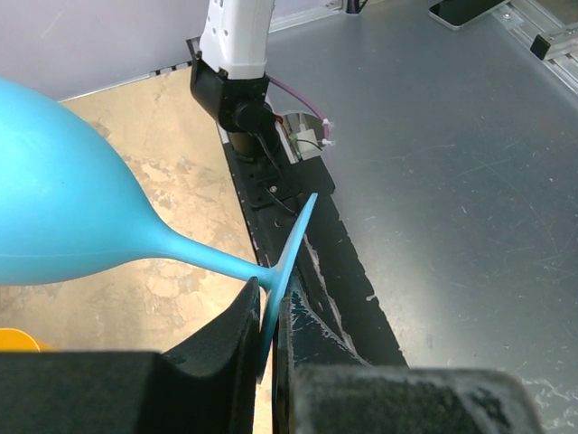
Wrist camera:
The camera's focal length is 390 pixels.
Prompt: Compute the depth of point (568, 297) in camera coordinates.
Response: Depth: 402 mm.

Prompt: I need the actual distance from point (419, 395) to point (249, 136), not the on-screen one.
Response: They're about 470 mm apart.

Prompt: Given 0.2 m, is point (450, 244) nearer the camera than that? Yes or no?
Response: No.

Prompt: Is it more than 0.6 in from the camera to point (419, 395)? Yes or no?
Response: Yes.

